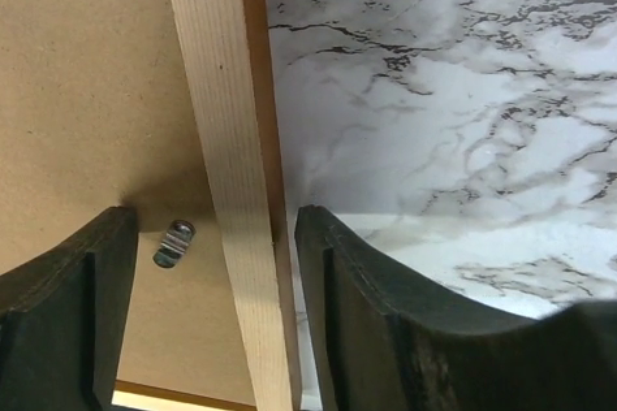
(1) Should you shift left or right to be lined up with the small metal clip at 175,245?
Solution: left
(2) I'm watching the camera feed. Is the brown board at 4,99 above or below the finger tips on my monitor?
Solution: above
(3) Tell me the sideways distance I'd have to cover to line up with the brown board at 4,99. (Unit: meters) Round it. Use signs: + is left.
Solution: 0.06
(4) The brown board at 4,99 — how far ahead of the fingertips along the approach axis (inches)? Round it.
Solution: 1
